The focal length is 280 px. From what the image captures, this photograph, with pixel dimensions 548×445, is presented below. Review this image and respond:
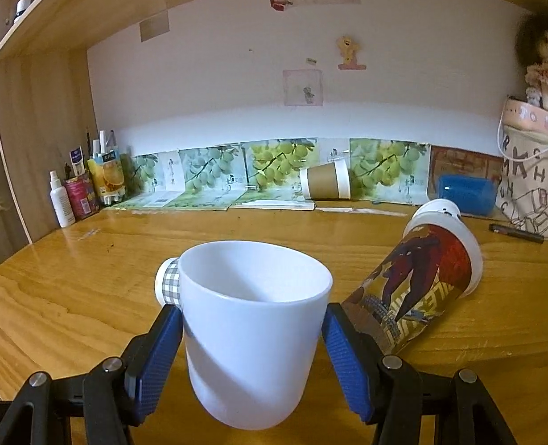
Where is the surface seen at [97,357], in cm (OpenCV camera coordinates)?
(-15.7, 12.1, 18.7)

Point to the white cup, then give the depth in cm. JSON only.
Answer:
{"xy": [253, 323], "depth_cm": 8.8}

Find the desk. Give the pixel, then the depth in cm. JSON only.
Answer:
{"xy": [70, 301], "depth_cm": 26.0}

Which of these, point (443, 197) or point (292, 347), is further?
point (443, 197)

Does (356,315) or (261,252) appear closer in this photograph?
(261,252)

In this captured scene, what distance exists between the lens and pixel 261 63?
452mm

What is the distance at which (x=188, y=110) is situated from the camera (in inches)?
20.72

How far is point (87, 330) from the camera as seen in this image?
0.22 m

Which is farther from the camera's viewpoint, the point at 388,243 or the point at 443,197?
the point at 443,197

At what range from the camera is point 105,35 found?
18.22 inches

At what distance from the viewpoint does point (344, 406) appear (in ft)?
0.49

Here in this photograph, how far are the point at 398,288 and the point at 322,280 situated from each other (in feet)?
0.27

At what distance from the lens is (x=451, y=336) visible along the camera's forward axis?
0.609ft

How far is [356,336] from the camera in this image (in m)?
0.09

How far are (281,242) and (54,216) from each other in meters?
0.54

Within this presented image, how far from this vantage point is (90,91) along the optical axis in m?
0.55

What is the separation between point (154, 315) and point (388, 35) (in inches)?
21.37

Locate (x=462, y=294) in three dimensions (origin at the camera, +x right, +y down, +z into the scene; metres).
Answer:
(0.163, 0.058, 0.189)

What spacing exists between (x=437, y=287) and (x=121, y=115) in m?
0.71
